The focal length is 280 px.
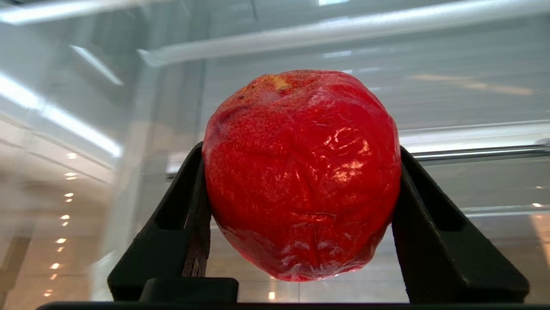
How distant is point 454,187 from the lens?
10.77 inches

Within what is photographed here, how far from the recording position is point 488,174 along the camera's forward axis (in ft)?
0.889

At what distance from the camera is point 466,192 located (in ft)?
0.884

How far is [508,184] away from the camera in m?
0.265

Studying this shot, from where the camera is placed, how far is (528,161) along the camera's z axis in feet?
0.875

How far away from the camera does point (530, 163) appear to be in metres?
0.265
